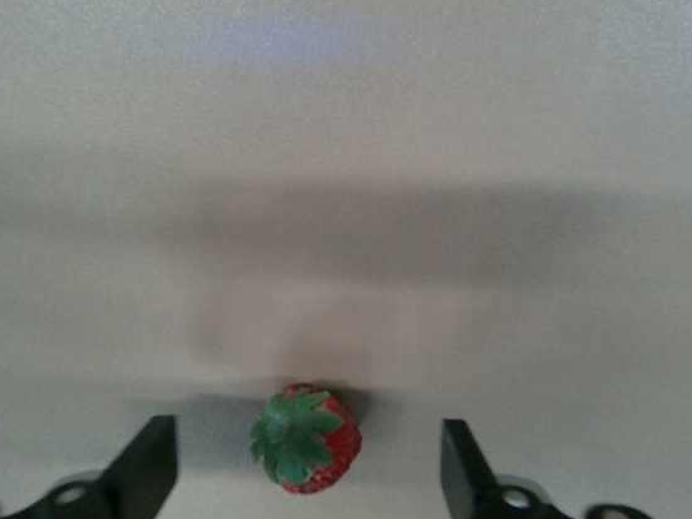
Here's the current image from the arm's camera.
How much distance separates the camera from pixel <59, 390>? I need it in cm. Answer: 16.0 centimetres
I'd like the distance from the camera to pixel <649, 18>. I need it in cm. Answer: 13.1 centimetres
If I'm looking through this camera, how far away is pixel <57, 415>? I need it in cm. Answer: 16.3 centimetres
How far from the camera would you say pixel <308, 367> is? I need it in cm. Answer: 16.1 centimetres
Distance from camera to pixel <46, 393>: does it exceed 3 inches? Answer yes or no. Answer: Yes
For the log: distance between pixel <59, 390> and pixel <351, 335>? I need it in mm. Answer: 99 millimetres
